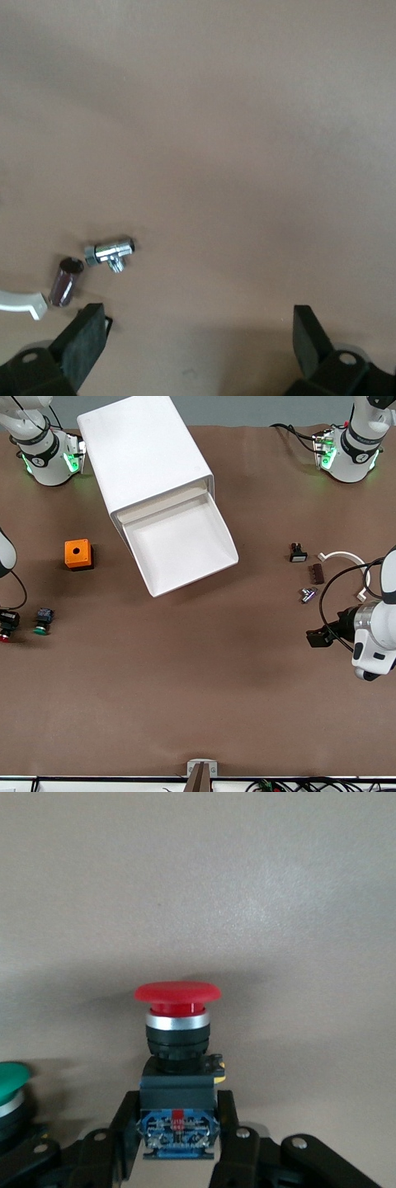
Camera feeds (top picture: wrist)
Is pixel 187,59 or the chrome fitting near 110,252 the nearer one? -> Pixel 187,59
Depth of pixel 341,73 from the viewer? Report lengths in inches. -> ~12.6 inches
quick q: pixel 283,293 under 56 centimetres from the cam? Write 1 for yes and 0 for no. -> 1
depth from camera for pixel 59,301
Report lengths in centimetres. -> ~41.8 centimetres
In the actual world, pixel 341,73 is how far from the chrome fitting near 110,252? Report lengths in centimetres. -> ~32.7 centimetres
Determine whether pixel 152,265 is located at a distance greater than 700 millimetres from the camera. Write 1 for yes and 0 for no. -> 0
